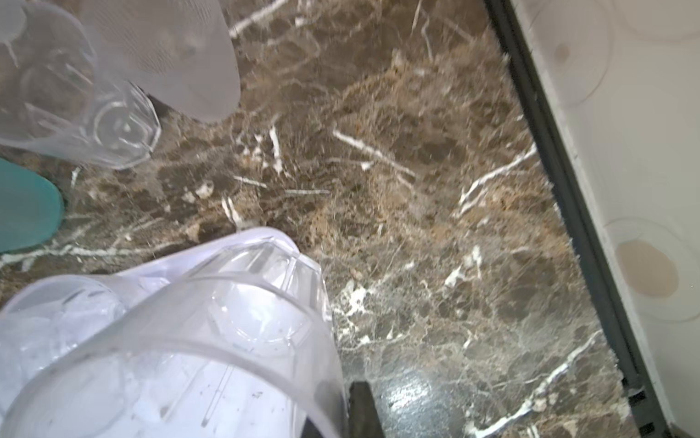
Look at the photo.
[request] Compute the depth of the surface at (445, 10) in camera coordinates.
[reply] Roughly 30.3 cm.
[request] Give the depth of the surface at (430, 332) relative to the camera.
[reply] 27.6 cm or so.
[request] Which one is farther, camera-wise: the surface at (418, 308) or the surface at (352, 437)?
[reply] The surface at (418, 308), I'd say.
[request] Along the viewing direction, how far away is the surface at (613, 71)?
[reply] I'd say 29.0 cm.
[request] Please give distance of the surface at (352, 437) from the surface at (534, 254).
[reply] Straight line: 27.9 cm.
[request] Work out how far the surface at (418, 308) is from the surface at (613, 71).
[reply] That's roughly 27.0 cm.
